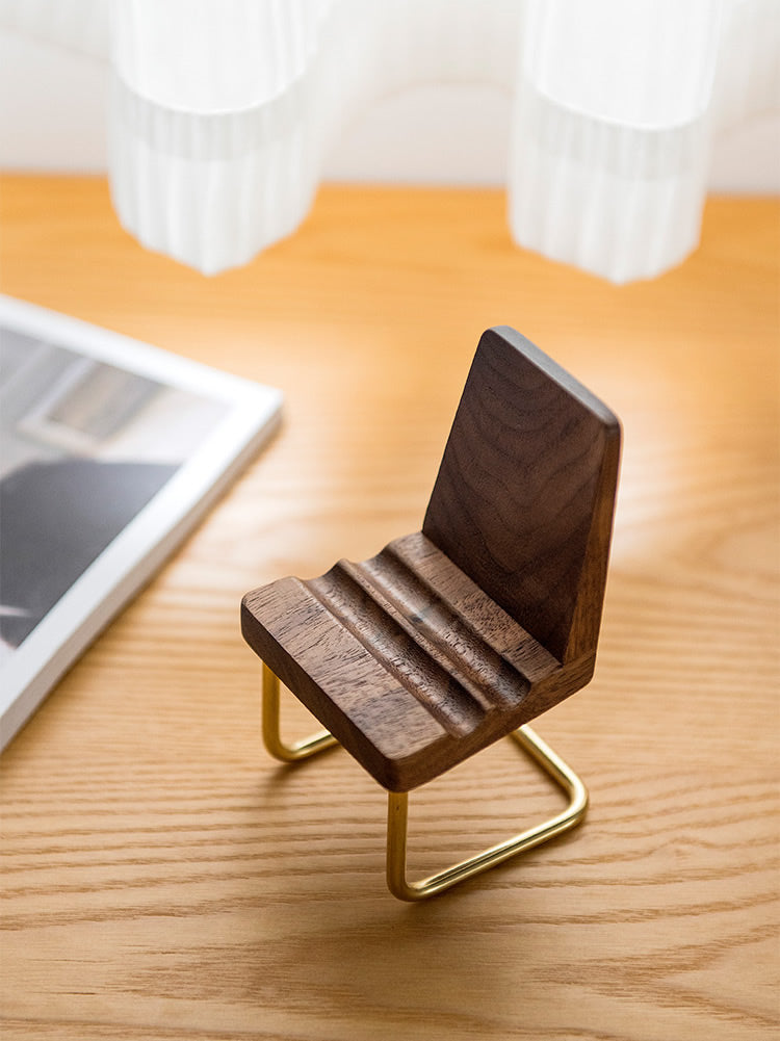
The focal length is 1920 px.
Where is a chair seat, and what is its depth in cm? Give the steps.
Pixel: (405, 660)
Edge pixels: (241, 610), (557, 701)
Size in pixels = sqrt((557 - 241)**2 + (701 - 610)**2) = 329 px
Real size ~ 8.3 cm
Distance from the camera = focal length * real size / size in pixels = 1920 * 8.3 / 329 = 48.4 cm
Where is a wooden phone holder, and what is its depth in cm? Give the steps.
Pixel: (463, 602)
Edge pixels: (387, 881), (571, 376)
Size in pixels = sqrt((571 - 387)**2 + (881 - 376)**2) = 537 px
Real size ~ 13.5 cm
Distance from the camera = focal length * real size / size in pixels = 1920 * 13.5 / 537 = 48.3 cm
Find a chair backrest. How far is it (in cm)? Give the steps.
Pixel: (529, 491)
Edge pixels: (504, 326), (561, 660)
Size in pixels = sqrt((561 - 504)**2 + (660 - 326)**2) = 339 px
Real size ~ 8.5 cm
Distance from the camera = focal length * real size / size in pixels = 1920 * 8.5 / 339 = 48.1 cm
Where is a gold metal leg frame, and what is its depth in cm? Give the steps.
Pixel: (400, 804)
Edge pixels: (268, 751), (575, 826)
Size in pixels = sqrt((575 - 268)**2 + (826 - 751)**2) = 316 px
Real size ~ 8.3 cm
Distance from the camera = focal length * real size / size in pixels = 1920 * 8.3 / 316 = 50.4 cm
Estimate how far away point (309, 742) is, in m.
0.527
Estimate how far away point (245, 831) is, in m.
0.507
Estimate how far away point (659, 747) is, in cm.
53.0
